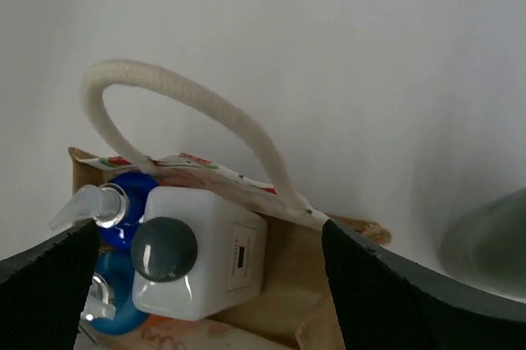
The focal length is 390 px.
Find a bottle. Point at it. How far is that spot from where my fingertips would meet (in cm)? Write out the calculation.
Where the fingertips would meet: at (208, 224), depth ≈ 14.9 cm
Bottle: at (197, 246), depth ≈ 21.2 cm
Ahead = object depth − fingertip depth = 21.2 − 14.9 = 6.3 cm
Right of the fingertips ≈ -0.8 cm
Down from the fingertips ≈ 2.1 cm
Distance = √(ahead² + right² + down²) = √(6.3² + (-0.8)² + 2.1²) = 6.7 cm
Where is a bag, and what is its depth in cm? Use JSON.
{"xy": [293, 315], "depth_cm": 34.1}
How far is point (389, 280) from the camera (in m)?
0.090
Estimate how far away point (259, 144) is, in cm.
15.5
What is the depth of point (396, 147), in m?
0.347
